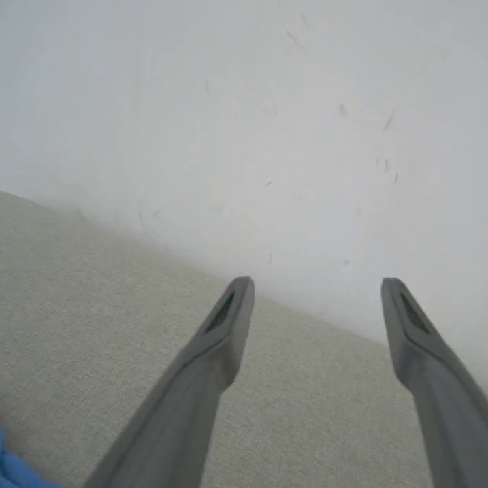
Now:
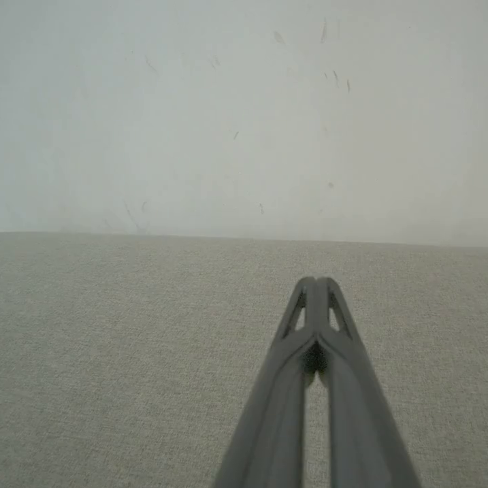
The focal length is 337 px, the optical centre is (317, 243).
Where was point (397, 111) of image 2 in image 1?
[439, 219]
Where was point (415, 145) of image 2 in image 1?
[445, 256]
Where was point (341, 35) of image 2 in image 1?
[406, 129]
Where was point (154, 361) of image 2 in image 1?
[87, 448]
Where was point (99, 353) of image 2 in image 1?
[33, 415]
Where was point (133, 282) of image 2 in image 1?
[105, 322]
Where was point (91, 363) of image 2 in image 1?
[21, 426]
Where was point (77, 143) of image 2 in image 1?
[111, 134]
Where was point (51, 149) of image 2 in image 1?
[85, 129]
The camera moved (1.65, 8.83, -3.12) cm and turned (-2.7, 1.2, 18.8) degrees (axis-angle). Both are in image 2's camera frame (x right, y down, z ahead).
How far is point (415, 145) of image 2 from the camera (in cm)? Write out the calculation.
In image 1: (445, 256)
Lens distortion: small
Without the rotation = (445, 256) rotated by (2.7, -1.2, -18.8) degrees = (432, 200)
Parallax in y = 200 - 145 = 55 px
Pixels from centre = 200 - 243 = -43 px
Depth = (focal length · move down - pixels from centre · move ahead) / parallax = (337 · 8.83 - (-43) · (-3.12)) / 55 = (2975.71 - 134.16) / 55 = 2841.55 / 55 = 51.7 cm
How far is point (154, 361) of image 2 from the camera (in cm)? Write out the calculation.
In image 1: (87, 448)
Lens distortion: too large to triangulate
Depth by eye ≈ 27.3 cm
